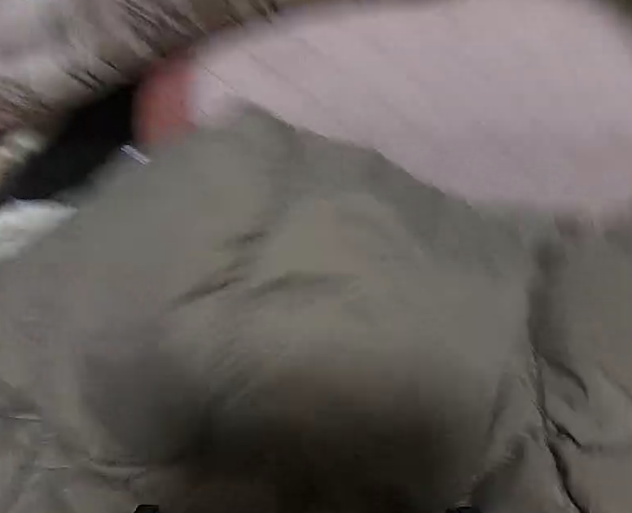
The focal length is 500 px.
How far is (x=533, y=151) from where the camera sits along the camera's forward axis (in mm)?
352

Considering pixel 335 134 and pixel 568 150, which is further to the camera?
pixel 335 134

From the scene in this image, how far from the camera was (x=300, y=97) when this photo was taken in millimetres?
403

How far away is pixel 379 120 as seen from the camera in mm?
384

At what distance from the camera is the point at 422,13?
375 millimetres

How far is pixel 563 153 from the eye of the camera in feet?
1.126

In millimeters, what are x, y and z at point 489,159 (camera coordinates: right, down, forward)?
(131, -80, 366)

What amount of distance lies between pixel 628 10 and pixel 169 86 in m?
0.415

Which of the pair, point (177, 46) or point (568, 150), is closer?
point (568, 150)

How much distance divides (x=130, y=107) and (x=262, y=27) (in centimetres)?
21.3

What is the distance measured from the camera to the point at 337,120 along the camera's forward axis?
1.296 feet

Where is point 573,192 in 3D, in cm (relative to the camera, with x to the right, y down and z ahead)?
(19.6, -5.9, 35.0)

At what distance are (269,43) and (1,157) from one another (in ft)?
1.269

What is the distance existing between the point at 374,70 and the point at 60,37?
12.15 inches

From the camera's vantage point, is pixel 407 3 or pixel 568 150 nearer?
pixel 568 150

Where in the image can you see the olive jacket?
(315, 308)

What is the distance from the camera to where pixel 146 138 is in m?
0.493

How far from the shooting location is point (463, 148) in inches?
14.56
